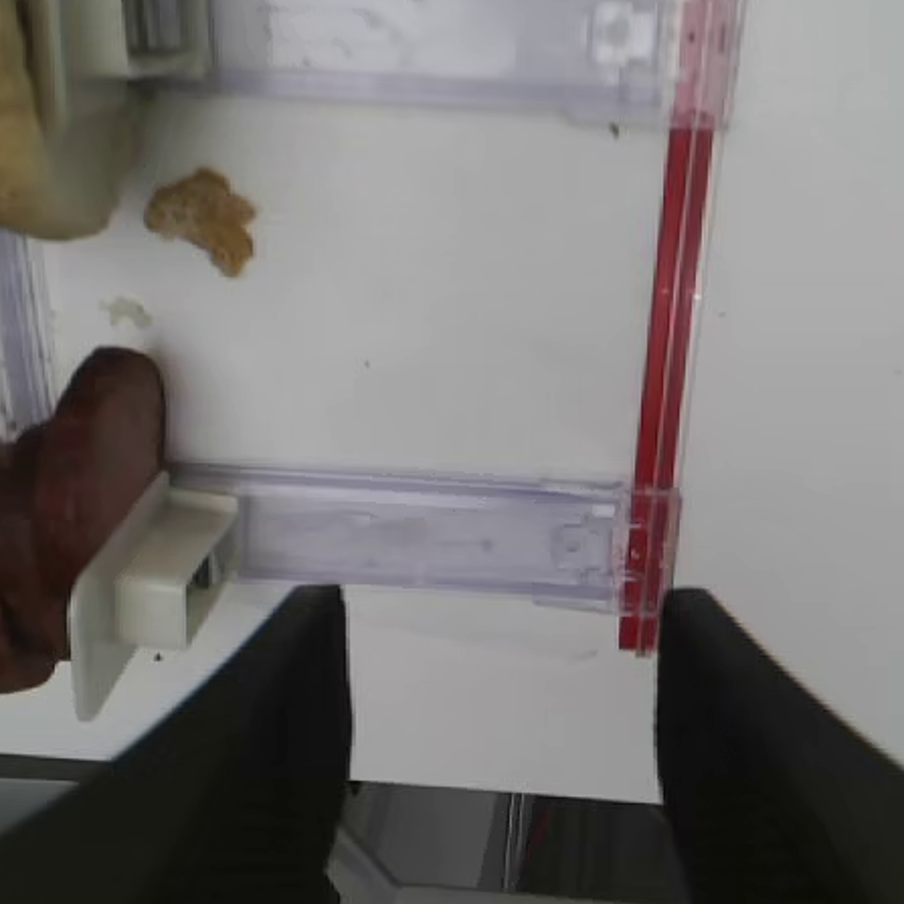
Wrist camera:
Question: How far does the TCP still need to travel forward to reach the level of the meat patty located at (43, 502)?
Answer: 3.5 in.

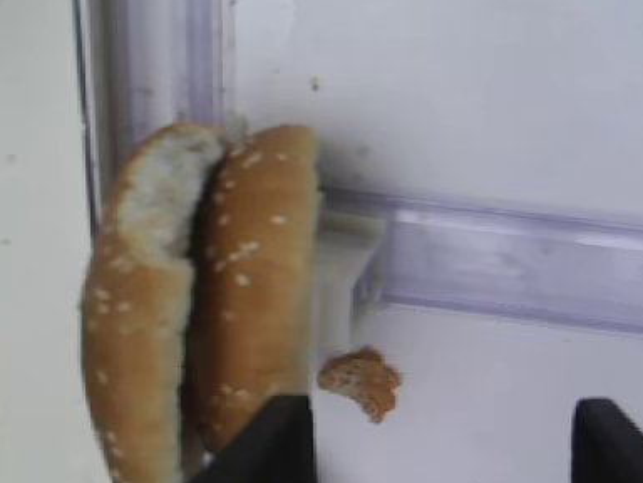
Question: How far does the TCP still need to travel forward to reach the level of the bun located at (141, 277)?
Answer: 1.5 in.

